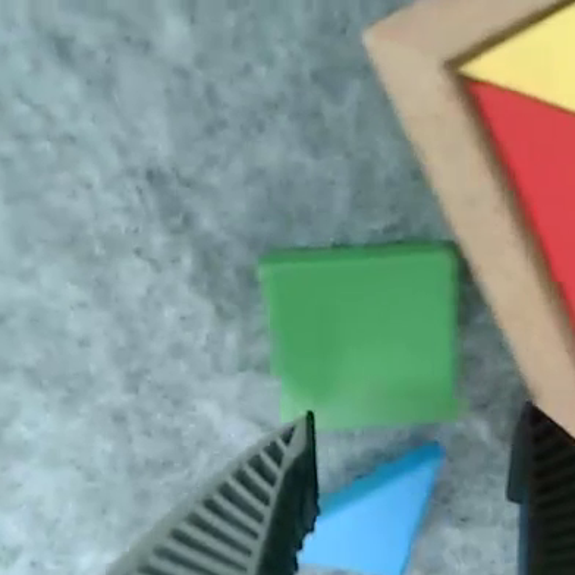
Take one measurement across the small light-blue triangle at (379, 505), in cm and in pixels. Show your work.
Physical size ≈ 1.9 cm
Opposite edges: (337, 491), (423, 521)
Size in pixels = √((423 - 337)² + (521 - 491)²) = 91 px
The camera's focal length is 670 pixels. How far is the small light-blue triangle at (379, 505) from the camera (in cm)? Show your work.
Depth = focal length × physical size / size in pixels = 670 × 1.9 / 91 = 14.0 cm
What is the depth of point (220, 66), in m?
0.106
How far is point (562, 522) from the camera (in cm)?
9.2
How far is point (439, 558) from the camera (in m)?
0.150
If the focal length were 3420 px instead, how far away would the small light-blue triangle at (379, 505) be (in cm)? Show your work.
Depth = focal length × physical size / size in pixels = 3420 × 1.9 / 91 = 71.4 cm
